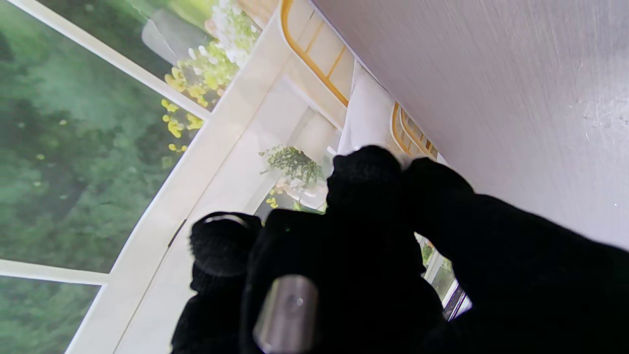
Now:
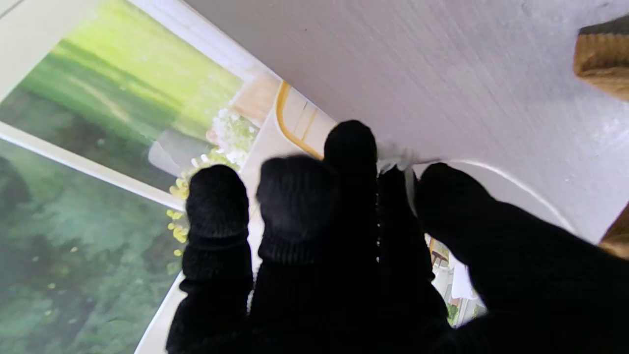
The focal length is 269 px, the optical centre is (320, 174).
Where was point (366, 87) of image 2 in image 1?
out of view
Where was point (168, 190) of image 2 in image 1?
[163, 77]
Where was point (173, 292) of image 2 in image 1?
[166, 188]
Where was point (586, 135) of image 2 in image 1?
[603, 41]
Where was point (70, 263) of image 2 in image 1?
[59, 136]
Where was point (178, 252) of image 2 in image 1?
[172, 147]
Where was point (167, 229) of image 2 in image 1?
[162, 120]
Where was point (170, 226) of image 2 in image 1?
[165, 118]
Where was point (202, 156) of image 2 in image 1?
[200, 48]
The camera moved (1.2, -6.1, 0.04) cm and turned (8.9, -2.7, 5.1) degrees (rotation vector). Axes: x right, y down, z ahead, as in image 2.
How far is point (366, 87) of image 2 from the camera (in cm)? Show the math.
Same point in image 1: out of view, so can't triangulate
Depth ≈ 28.8 cm
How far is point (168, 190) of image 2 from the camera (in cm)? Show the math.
Same point in image 1: (163, 77)
Lens distortion: small
Corrected for the turn = (163, 77) rotated by (-8.9, 2.7, -5.1) degrees = (179, 137)
Disparity in y = 137 − 190 = -53 px
Pixels from centre = 137 − 174 = -37 px
Depth = (focal length × move down − pixels from centre × move ahead) / disparity = (269 × (-6.1) − (-37) × 0.04) / (-53) = (-1640.9 − (-1.48)) / (-53) = -1639.42 / (-53) = 30.9 cm
